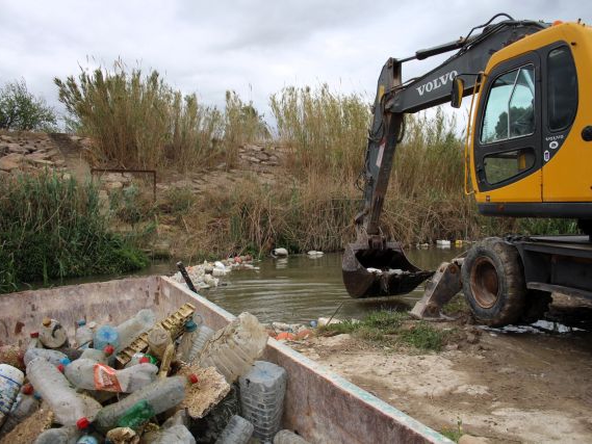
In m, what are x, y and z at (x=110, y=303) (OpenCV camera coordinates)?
(-1.69, 0.74, 4.93)

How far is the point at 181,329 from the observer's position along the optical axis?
11.3 feet

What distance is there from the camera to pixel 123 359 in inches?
124

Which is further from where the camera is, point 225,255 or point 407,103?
point 225,255

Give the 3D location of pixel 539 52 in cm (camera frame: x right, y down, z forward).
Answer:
(211, -147, 457)

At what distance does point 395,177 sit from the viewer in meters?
13.7

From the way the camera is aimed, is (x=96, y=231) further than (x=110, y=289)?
Yes

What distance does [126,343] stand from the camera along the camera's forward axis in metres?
3.66

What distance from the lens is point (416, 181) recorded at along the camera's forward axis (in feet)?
45.9

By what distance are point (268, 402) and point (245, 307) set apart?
4.37 meters

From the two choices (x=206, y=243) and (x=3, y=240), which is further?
(x=206, y=243)

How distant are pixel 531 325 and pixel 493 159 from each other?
1796mm

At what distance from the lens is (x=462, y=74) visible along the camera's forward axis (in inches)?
230

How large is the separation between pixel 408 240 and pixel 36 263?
783 centimetres

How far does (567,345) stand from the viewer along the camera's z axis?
4.85 metres

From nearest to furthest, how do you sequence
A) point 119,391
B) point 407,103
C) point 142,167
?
point 119,391, point 407,103, point 142,167

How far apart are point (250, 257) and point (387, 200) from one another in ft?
11.8

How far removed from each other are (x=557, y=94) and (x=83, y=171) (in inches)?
447

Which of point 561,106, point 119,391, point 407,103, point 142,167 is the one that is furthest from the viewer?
point 142,167

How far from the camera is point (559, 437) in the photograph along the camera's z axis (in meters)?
3.11

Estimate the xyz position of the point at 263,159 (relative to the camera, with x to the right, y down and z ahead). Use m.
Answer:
(-1.00, -1.94, 16.67)

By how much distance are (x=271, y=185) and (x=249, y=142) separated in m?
4.73

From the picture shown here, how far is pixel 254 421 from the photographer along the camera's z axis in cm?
277
